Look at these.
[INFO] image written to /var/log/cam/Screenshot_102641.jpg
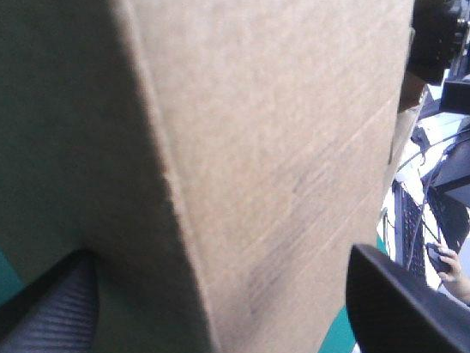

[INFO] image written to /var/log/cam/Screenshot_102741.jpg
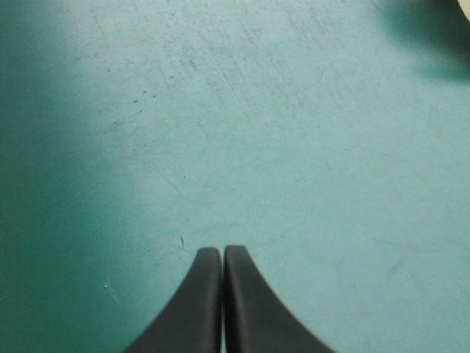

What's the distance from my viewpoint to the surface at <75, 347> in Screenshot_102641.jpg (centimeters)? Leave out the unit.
10.2
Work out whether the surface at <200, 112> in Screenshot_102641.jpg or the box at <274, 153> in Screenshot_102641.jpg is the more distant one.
box at <274, 153> in Screenshot_102641.jpg
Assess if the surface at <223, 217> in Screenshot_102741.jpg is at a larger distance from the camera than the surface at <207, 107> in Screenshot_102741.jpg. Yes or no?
no
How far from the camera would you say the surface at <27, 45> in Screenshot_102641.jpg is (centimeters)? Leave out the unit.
8.0
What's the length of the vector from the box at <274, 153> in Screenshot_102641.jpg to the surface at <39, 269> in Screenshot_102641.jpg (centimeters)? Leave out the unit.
10.9
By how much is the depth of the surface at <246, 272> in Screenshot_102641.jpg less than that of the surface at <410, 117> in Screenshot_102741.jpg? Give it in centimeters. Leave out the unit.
22.8
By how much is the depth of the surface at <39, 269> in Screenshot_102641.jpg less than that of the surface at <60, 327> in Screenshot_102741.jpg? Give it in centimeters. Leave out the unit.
8.3
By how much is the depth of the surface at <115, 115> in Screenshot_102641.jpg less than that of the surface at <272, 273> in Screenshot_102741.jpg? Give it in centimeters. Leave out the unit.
19.4
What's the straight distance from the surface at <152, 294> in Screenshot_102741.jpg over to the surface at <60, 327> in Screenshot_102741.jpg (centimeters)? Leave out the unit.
5.5
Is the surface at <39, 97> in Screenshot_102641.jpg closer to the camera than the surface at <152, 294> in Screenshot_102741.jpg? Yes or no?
yes
